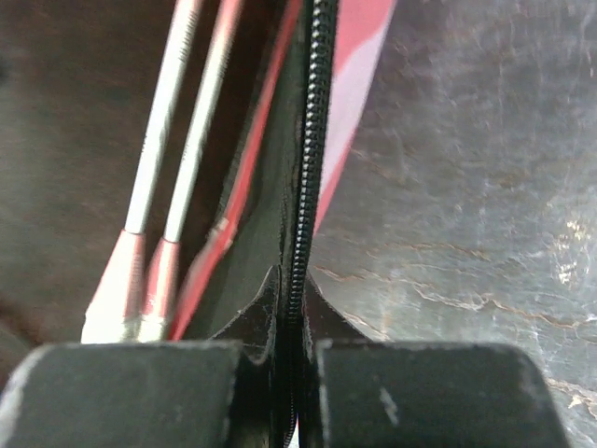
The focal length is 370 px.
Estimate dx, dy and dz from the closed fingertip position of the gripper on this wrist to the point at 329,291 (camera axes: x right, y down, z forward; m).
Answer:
(0.025, 0.026, 0.110)

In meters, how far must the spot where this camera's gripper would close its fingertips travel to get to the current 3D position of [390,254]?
0.102

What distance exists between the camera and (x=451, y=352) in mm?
34

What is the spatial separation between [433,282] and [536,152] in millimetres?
89

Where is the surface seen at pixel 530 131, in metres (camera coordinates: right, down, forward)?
(0.118, -0.048, 0.183)

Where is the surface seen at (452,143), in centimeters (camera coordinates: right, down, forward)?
(8.7, -4.6, 20.3)

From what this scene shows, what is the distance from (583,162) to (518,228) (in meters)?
0.042

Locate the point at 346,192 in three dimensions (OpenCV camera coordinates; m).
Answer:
(0.033, -0.021, 0.243)

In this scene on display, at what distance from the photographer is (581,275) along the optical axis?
178mm

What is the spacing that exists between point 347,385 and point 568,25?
0.214m

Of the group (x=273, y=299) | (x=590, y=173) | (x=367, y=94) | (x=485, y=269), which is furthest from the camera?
(x=367, y=94)

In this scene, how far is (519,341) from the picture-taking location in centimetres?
19.7

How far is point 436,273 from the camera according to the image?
217 millimetres

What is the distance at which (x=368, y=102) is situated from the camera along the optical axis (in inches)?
8.94

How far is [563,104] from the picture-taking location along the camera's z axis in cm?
17.4

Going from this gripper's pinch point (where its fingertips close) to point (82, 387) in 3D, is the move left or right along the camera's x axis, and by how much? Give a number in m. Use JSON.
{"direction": "left", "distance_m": 0.017}

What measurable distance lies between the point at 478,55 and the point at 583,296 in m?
0.134

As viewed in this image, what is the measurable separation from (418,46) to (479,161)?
0.074 metres

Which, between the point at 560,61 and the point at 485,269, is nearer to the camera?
the point at 560,61

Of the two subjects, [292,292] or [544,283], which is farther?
[544,283]

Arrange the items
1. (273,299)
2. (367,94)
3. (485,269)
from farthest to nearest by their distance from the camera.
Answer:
1. (367,94)
2. (485,269)
3. (273,299)

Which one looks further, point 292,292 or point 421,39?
point 421,39

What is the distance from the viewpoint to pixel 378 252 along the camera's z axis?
0.772 feet

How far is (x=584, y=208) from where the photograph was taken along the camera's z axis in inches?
6.88

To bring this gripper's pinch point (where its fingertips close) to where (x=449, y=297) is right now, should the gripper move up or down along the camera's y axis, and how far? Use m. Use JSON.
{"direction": "down", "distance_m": 0.022}

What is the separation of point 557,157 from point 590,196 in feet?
0.078

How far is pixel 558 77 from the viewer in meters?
0.174
